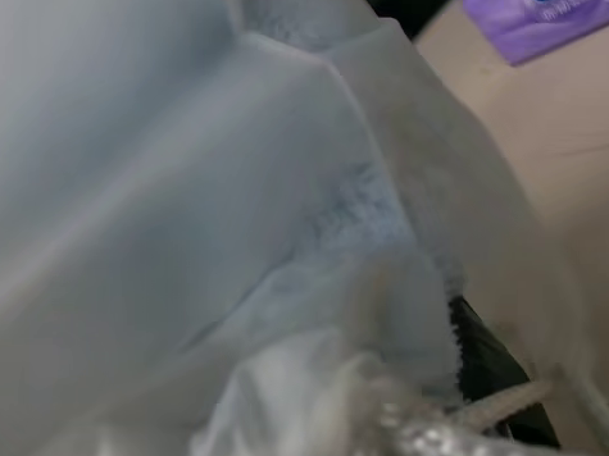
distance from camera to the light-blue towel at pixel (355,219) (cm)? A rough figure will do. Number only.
7
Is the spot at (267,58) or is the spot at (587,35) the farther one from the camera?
spot at (587,35)
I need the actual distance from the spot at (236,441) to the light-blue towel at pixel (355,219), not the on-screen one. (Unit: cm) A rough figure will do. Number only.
3
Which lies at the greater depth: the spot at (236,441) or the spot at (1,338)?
spot at (1,338)
